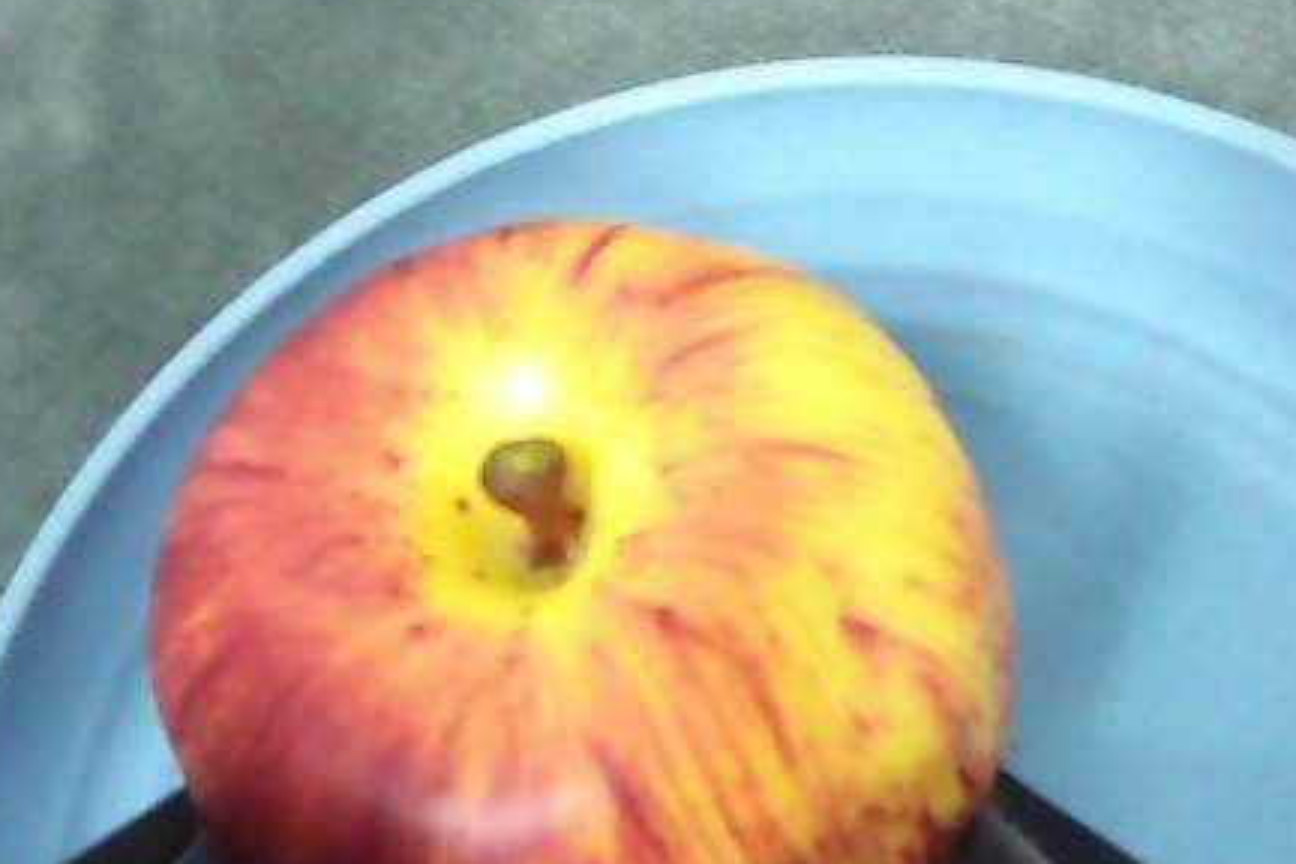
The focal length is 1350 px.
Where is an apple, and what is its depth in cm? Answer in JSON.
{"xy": [580, 607], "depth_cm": 9.6}
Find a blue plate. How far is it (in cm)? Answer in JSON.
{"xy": [1240, 382], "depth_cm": 15.9}
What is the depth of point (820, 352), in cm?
10.6
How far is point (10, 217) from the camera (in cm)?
19.0
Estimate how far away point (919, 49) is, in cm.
17.8
